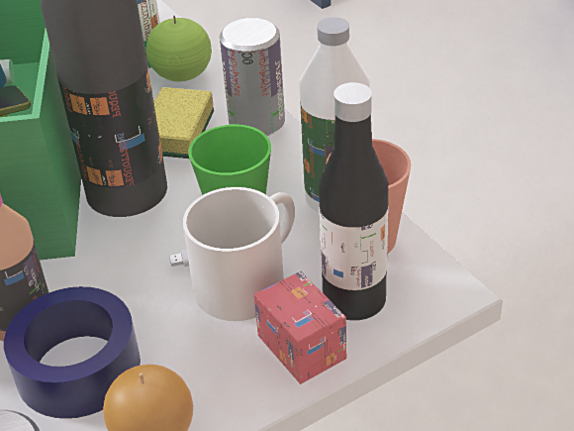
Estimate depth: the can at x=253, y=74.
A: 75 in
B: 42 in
B
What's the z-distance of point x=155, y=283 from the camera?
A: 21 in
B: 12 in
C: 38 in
C
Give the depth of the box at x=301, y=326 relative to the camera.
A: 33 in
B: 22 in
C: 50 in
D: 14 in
A
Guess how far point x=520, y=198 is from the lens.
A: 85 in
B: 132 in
A
